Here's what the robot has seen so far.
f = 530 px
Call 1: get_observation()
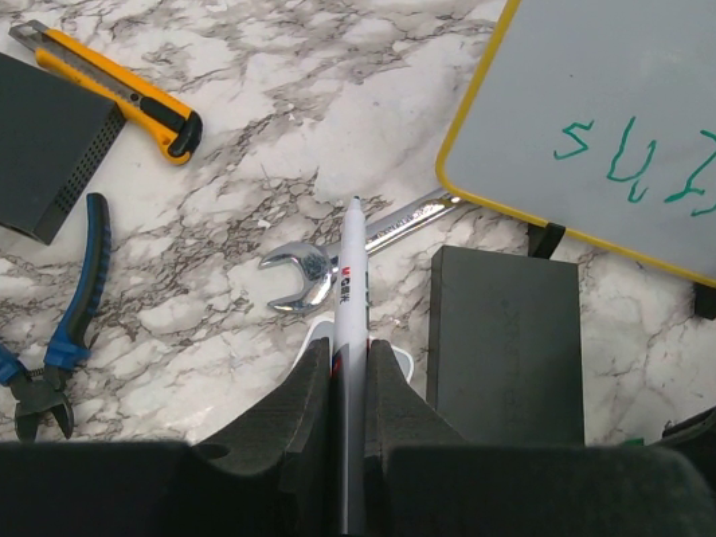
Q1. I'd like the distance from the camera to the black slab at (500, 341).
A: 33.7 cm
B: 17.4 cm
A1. A

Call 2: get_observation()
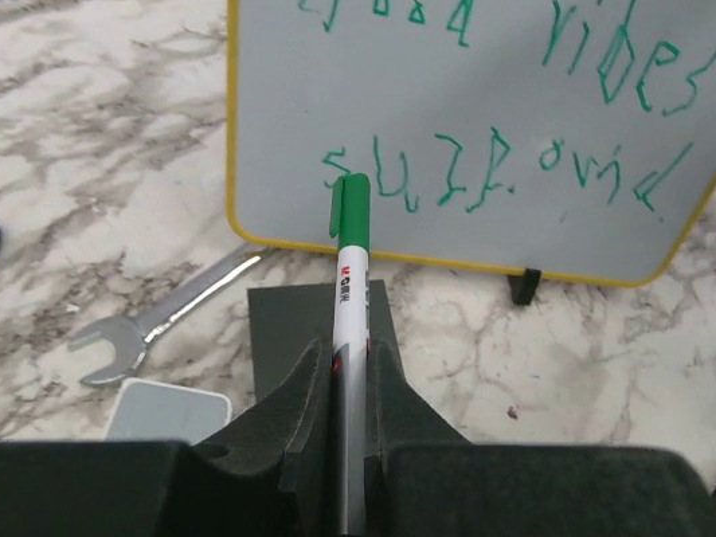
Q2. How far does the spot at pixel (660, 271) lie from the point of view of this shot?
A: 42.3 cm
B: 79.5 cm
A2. A

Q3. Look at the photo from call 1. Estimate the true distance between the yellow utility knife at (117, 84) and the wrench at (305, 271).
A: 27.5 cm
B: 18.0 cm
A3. B

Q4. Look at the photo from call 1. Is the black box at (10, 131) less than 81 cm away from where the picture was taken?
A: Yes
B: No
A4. A

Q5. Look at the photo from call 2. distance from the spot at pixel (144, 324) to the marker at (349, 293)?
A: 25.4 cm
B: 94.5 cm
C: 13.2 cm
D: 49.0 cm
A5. A

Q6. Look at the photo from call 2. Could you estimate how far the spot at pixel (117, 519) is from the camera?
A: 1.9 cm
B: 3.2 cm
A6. B

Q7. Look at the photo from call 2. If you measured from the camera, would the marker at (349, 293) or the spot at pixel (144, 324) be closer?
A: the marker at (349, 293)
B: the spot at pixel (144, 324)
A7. A

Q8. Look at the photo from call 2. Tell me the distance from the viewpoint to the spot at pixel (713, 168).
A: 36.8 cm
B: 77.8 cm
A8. A

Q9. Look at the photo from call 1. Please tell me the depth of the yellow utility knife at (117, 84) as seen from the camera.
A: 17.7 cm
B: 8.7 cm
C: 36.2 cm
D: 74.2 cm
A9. C

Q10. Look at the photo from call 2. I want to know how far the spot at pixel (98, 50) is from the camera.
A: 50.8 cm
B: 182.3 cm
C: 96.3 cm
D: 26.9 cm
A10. A

